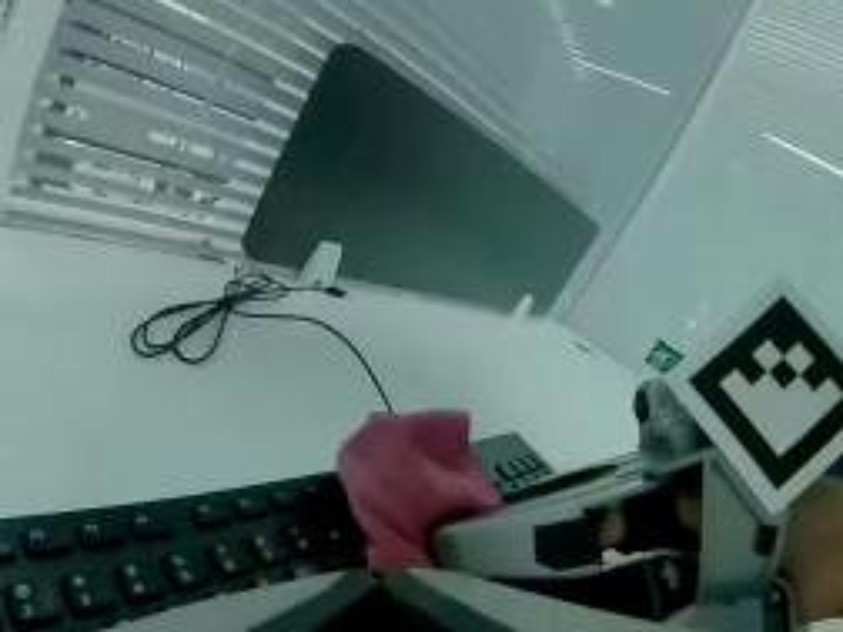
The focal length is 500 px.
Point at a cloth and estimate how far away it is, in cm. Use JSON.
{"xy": [409, 476], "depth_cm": 23.6}
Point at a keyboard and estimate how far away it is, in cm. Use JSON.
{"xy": [91, 563], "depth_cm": 15.5}
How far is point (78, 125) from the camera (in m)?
0.366
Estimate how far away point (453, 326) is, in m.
0.730
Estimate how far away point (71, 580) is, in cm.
14.4
